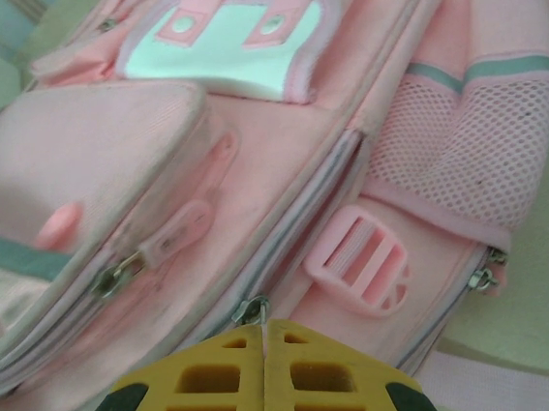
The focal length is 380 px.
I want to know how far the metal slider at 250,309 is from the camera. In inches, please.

4.8

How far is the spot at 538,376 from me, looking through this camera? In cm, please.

18.5

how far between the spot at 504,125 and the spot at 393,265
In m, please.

0.077

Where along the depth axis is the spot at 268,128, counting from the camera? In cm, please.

15.9

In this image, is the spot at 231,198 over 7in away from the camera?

no

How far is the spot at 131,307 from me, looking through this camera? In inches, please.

4.8

